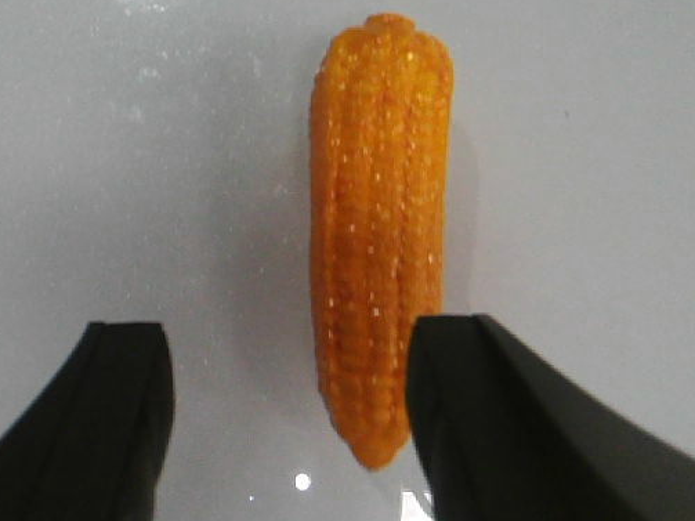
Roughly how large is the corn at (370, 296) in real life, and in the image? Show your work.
Actual size ≈ 13.9 cm
Opposite edges: (362, 464), (385, 14)
Size in the image = √((385 - 362)² + (464 - 14)²) = 451 px
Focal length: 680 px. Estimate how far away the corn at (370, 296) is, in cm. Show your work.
Distance from the camera = focal length · actual size / size in the image = 680 · 13.9 / 451 = 21.0 cm
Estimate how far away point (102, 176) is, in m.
0.26
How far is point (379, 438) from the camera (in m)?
0.20
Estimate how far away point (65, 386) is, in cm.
9.2
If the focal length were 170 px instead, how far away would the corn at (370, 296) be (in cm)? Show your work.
Distance from the camera = focal length · actual size / size in the image = 170 · 13.9 / 451 = 5.2 cm
